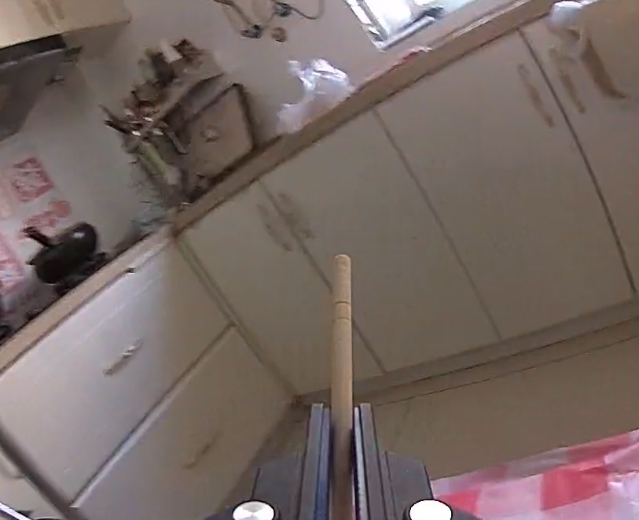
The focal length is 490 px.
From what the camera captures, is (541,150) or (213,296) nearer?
(541,150)

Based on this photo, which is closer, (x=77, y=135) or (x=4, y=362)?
(x=4, y=362)

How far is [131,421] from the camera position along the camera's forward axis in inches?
44.64

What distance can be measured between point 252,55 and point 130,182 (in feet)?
2.510

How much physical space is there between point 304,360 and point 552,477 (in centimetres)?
120.6

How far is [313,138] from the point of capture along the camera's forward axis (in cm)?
113.9

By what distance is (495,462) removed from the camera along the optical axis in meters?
0.924

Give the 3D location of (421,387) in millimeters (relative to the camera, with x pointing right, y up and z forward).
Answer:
(293, -364, 1336)

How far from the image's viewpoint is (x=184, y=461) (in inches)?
47.21

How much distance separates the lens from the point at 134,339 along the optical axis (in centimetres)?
123.4

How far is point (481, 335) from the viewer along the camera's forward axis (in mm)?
1202

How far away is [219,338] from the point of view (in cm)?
147.0

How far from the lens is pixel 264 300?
4.749ft

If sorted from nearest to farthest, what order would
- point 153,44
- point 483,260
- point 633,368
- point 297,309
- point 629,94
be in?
point 629,94
point 633,368
point 483,260
point 297,309
point 153,44

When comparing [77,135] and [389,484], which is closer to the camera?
[389,484]

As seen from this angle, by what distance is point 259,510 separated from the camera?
3.04 inches

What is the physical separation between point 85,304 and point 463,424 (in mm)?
1007

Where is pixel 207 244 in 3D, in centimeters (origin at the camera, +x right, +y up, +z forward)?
(-33.6, 5.0, 143.5)

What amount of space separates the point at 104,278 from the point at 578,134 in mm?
1203

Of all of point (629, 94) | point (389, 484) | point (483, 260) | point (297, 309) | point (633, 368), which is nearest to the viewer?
point (389, 484)

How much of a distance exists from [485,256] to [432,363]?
0.381 metres

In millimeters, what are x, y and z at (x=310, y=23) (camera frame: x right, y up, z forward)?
(-40, 816, 1532)

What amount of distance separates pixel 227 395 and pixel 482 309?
0.782 meters
